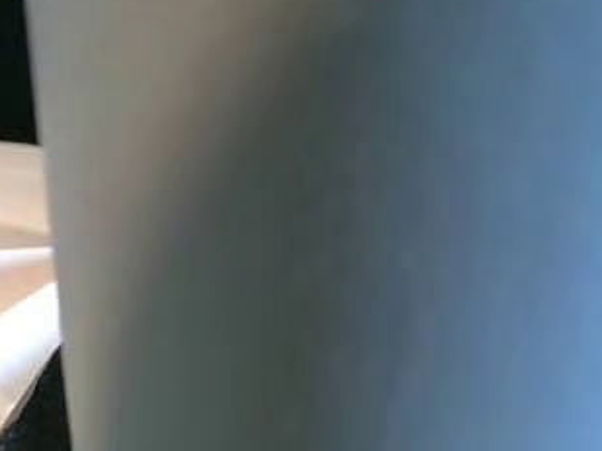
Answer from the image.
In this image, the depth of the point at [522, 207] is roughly 0.051 metres.
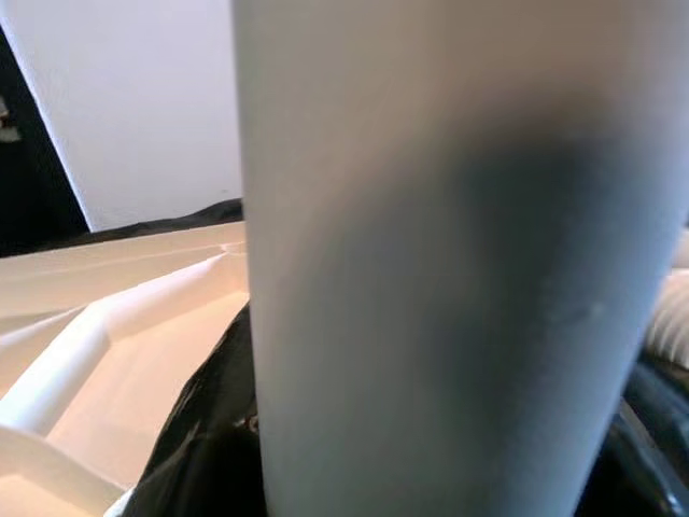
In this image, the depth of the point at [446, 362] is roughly 0.045 metres.
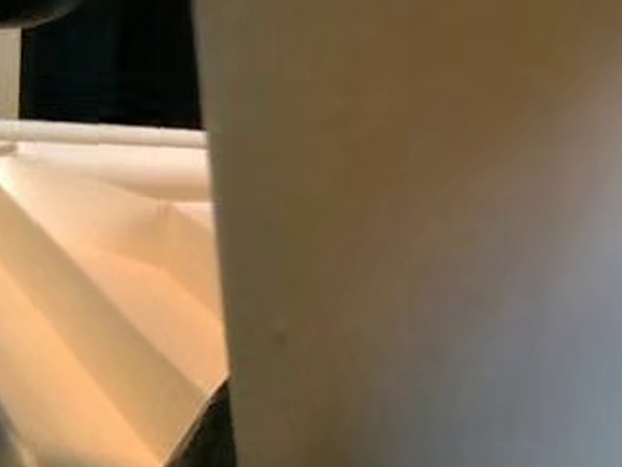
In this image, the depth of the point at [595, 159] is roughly 0.047 metres.
